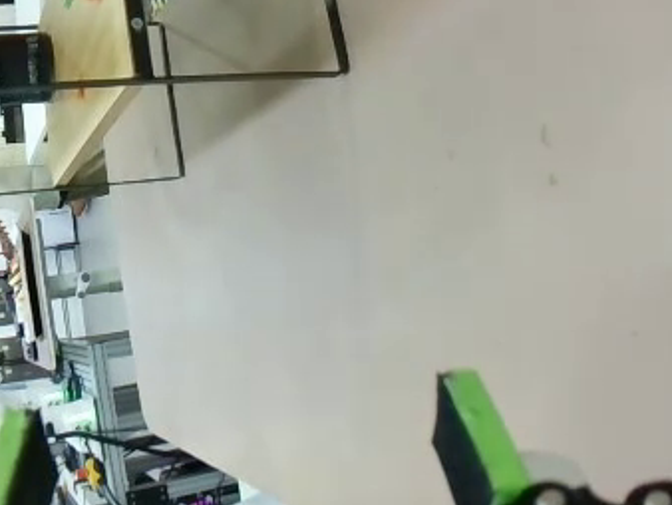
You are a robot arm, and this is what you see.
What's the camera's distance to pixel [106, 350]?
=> roughly 2434 millimeters
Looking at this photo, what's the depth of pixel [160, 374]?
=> roughly 1057 millimeters
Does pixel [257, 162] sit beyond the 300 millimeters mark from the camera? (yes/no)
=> yes
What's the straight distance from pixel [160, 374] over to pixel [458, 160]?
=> roughly 759 millimeters
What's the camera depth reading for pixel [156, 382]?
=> roughly 1092 millimeters
